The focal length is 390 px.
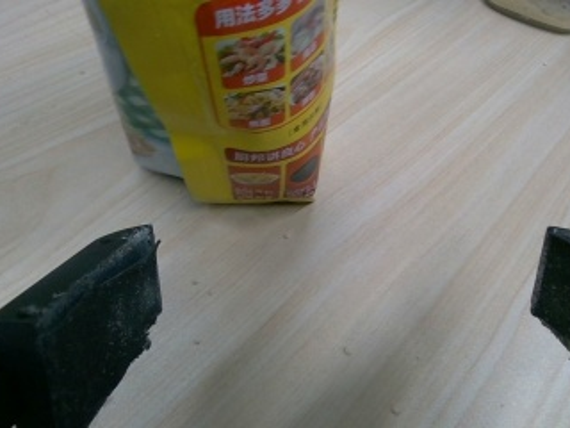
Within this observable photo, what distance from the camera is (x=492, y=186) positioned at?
0.549 ft

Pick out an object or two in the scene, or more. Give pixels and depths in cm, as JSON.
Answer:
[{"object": "wooden table", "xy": [431, 222], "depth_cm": 15.7}, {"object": "yellow seasoning pouch", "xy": [228, 98], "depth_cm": 9.2}]

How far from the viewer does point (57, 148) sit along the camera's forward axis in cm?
17.2

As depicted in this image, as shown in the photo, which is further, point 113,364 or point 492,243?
point 492,243

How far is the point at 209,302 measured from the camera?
13.7 cm

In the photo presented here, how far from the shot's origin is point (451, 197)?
0.164m

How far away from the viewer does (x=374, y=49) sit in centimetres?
21.9

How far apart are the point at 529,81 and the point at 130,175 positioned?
0.705 feet

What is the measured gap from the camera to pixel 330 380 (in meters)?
0.124

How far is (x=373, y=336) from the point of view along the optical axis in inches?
5.17

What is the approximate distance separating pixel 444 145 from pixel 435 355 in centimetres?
9.9

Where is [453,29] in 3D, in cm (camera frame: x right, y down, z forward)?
(10.5, -11.5, 23.3)

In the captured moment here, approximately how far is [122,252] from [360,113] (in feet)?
0.472

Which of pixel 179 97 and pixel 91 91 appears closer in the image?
pixel 179 97

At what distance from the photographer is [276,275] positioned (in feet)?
0.468

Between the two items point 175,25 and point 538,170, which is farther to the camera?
point 538,170

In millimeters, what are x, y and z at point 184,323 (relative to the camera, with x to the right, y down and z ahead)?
(-34, 37, 133)

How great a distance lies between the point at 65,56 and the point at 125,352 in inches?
7.38
